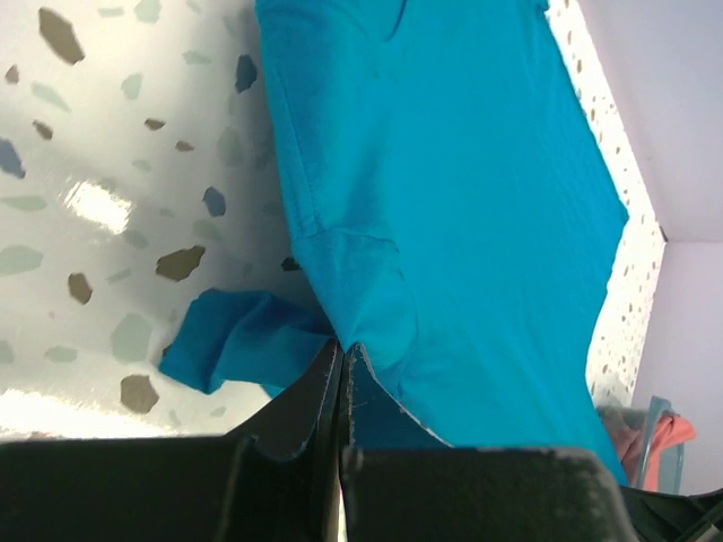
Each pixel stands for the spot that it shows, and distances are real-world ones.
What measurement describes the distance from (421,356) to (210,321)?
17.3cm

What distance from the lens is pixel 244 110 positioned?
9.47 inches

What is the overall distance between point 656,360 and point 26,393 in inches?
37.63

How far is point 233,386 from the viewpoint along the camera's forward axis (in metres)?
0.246

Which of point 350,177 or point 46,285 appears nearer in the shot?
point 46,285

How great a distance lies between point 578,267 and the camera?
0.562 meters

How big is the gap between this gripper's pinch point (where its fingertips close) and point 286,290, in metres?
0.127

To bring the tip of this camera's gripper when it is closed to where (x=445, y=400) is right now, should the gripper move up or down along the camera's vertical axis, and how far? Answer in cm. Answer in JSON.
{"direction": "down", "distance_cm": 8.1}

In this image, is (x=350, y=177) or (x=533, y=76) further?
(x=533, y=76)

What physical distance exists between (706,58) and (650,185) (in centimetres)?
28.2

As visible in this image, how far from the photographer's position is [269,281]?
25.8 cm

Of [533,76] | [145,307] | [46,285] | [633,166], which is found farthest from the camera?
[633,166]

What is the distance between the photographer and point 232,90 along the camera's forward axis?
234 mm

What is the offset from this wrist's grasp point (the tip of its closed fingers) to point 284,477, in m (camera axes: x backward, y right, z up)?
(0.104, 0.000, 0.004)

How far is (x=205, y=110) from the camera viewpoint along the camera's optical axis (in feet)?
0.739

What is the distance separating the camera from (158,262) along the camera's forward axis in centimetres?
21.5

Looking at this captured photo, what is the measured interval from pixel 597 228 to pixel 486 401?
0.329 meters

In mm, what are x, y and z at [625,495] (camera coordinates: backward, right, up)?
(-489, 288, -248)

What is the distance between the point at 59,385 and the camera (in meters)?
0.189

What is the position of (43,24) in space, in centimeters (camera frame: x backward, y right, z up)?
(-17.8, -13.2, 10.2)

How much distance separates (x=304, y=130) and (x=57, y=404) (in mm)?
169

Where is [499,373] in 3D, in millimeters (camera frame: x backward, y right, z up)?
(-423, 126, -95)

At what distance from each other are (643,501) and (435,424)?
0.986 feet

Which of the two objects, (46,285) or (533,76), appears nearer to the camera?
(46,285)

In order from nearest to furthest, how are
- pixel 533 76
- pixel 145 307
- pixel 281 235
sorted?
pixel 145 307 < pixel 281 235 < pixel 533 76

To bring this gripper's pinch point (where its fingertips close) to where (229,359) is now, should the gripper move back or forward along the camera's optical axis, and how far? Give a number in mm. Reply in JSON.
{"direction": "forward", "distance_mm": 77}

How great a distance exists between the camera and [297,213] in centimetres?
20.7
